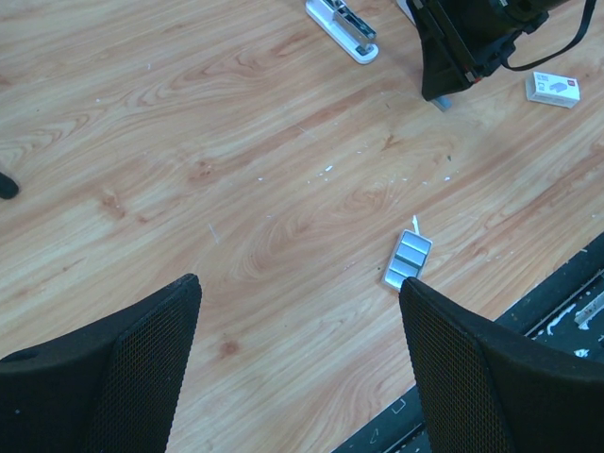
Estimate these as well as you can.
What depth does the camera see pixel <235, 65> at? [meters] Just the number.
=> 0.443
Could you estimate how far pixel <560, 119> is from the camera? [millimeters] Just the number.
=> 473
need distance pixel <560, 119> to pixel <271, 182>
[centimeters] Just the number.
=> 34.8
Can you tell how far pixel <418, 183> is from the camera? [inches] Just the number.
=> 16.6
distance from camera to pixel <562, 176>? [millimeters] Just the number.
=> 446
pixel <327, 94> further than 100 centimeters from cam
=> No.
